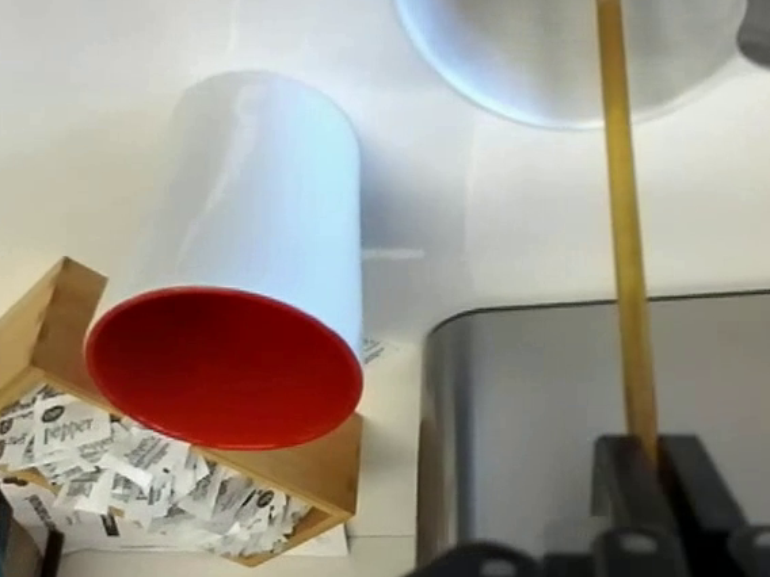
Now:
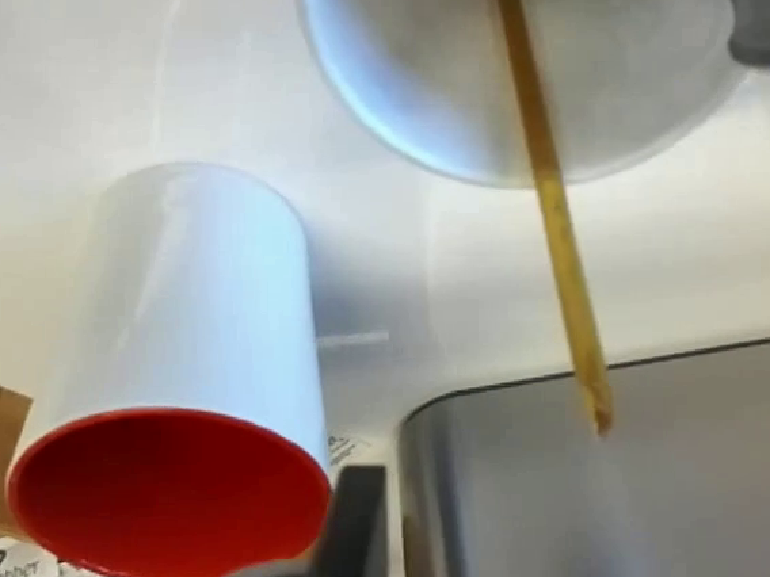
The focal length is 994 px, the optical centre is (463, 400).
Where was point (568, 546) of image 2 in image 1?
[568, 457]
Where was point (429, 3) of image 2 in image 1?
out of view
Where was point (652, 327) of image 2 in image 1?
[671, 267]
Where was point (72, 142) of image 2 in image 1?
[160, 43]
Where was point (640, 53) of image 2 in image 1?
[670, 22]
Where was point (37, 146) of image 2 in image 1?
[128, 44]
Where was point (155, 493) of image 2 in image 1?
[206, 367]
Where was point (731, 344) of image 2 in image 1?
[741, 291]
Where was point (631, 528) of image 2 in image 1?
hidden
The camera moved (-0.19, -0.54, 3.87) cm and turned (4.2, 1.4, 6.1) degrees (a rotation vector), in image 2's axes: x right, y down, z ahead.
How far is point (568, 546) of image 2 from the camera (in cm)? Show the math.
Same point in image 1: (568, 457)
Lens distortion: small
Corrected for the turn = (568, 457) rotated by (-4.2, -1.4, -6.1) degrees = (554, 520)
Shift in y = 520 - 546 = -26 px
Pixels from centre = 520 - 400 = 120 px
Depth = (focal length × move down - pixels from centre × move ahead) / shift = (994 × (-0.54) - 120 × 3.87) / (-26) = (-536.76 - 464.4) / (-26) = -1001.16 / (-26) = 38.5 cm
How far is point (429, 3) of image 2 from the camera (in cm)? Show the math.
Same point in image 1: out of view, so can't triangulate
Estimated depth ≈ 20.2 cm
